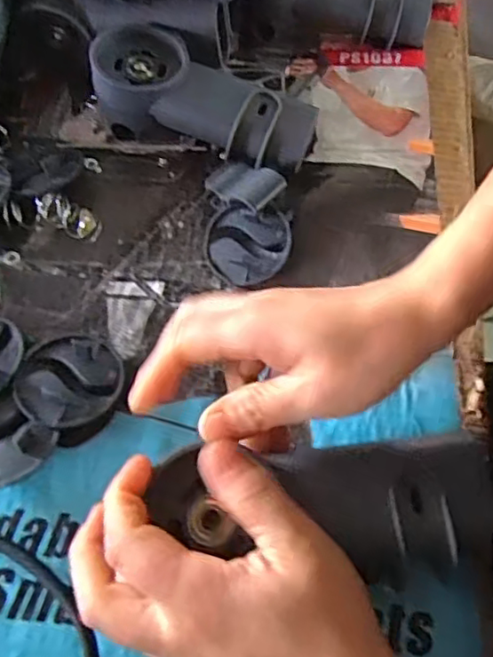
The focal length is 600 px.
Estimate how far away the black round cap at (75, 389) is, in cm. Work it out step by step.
Endpoints: (12, 383), (124, 383)
True size ≈ 6.3 cm
Size in pixels = 124 − 12 = 112 px
Distance = focal length × true size ÷ size in pixels = 600 × 6.3 ÷ 112 = 33.8 cm
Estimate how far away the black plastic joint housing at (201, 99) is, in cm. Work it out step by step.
Endpoints: (89, 68), (315, 121)
True size ≈ 16.7 cm
Size in pixels = √((315 − 89)² + (121 − 68)²) = 232 px
Distance = focal length × true size ÷ size in pixels = 600 × 16.7 ÷ 232 = 43.2 cm
